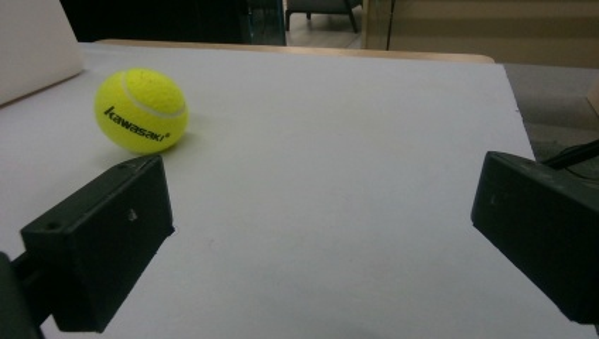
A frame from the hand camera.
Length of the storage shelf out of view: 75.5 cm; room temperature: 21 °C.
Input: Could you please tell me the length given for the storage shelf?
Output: 75.5 cm
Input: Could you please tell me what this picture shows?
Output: A bright yellow tennis ball rests on a white tabletop, with two dark gripper fingers at the sides of the view.
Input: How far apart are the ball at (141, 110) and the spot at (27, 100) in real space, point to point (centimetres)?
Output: 27.6 cm
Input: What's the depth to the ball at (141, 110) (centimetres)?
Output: 21.9 cm
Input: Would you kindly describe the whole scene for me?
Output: The camera looks across a plain white table from between two dark, blocky gripper fingers. A yellow item with dark lettering sits toward the left, and a pale object stands at the left edge. Beyond the table, part of a chair and the floor can be seen.
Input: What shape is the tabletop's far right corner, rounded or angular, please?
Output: It is angular.
